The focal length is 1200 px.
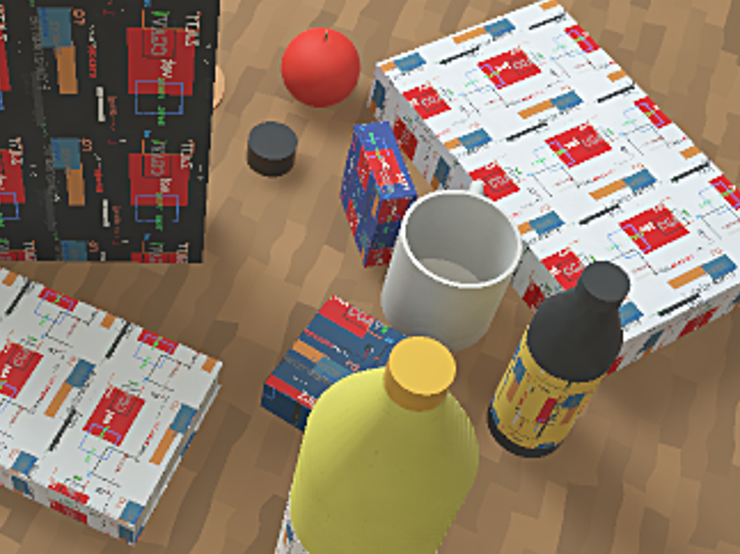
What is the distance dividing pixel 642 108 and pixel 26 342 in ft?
1.760

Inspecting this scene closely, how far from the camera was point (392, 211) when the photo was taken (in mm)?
899

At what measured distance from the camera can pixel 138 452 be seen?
2.605 ft

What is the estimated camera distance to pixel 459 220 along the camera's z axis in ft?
3.026

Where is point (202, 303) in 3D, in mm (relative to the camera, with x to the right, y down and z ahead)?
(-127, 20, 910)

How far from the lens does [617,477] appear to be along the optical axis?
88.1 cm

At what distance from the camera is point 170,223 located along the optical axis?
0.884 m

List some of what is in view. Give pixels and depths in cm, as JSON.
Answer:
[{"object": "book", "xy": [49, 399], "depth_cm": 80.5}, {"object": "box", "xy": [580, 172], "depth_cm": 97.2}]

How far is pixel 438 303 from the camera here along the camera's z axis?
86.7 centimetres

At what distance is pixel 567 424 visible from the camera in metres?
0.844

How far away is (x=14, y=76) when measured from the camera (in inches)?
29.34

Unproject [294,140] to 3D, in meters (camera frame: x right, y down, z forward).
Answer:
(-0.062, -0.112, 0.987)
